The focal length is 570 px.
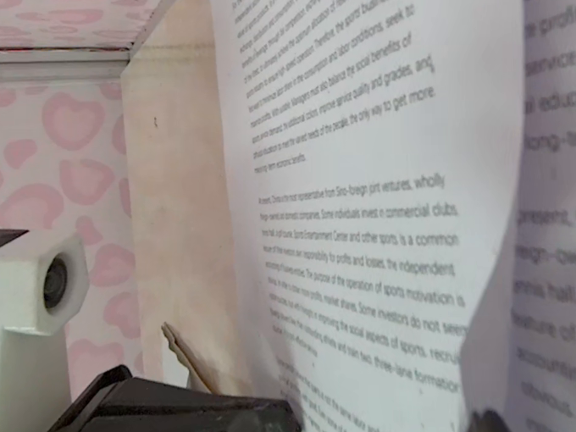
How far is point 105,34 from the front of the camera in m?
0.653

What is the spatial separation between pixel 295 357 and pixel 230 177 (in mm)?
95

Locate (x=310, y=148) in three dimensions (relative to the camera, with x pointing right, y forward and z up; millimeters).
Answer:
(9, 193, 22)

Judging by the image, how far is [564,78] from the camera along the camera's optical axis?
0.088 m

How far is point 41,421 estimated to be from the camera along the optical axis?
0.810 ft

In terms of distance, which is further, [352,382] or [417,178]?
[352,382]

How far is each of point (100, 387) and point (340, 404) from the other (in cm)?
12.4

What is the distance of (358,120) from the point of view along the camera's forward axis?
0.519 feet

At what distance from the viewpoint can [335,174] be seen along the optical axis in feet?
0.585

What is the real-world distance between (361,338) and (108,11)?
0.471m

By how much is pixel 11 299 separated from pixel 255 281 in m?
0.097

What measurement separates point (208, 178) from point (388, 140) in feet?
0.684

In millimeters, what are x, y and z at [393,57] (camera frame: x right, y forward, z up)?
(27, 137, 37)

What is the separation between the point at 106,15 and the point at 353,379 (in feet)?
1.608

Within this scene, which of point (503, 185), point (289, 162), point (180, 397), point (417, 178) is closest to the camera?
point (503, 185)

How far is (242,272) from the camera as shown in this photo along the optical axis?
29.0cm

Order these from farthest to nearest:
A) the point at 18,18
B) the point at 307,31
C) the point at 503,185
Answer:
the point at 18,18
the point at 307,31
the point at 503,185

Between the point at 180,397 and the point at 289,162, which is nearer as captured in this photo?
the point at 289,162

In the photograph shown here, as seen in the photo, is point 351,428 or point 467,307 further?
point 351,428

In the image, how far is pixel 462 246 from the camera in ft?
0.401

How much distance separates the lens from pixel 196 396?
242 millimetres

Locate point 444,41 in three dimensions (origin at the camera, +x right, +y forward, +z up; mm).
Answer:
(34, 117, 35)

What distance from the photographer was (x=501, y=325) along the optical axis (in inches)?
4.50
